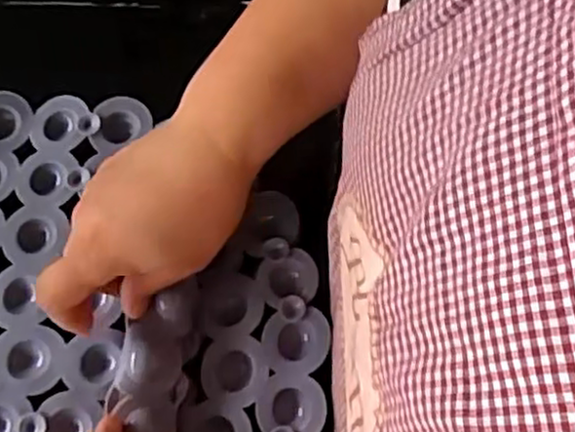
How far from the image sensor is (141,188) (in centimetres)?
36.1

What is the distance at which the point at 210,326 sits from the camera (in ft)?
1.41

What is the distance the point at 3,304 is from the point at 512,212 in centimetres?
34.4

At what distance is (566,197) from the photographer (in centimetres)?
17.6

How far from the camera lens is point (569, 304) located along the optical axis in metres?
0.17

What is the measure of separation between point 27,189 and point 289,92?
0.20 m

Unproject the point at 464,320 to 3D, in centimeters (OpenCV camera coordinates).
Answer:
(5.1, 3.0, 19.9)

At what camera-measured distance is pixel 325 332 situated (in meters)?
0.42

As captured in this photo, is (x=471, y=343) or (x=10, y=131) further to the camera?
(x=10, y=131)

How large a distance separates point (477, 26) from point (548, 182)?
70mm

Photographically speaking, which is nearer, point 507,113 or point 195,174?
point 507,113

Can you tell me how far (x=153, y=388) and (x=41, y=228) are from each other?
0.419 feet

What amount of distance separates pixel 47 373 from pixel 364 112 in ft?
0.86

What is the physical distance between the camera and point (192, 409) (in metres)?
0.42

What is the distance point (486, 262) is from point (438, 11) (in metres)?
0.10

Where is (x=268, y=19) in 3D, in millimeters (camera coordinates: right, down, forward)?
(-10, -104, 361)

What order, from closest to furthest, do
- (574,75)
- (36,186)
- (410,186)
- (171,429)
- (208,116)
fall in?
(574,75), (410,186), (208,116), (171,429), (36,186)

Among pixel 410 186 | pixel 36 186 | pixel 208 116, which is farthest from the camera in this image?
pixel 36 186

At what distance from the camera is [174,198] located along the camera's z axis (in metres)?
0.36

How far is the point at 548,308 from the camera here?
0.17m

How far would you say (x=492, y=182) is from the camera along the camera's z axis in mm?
199

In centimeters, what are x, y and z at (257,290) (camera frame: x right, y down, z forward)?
(-1.8, 4.4, 43.3)

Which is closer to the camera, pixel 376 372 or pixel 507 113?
pixel 507 113
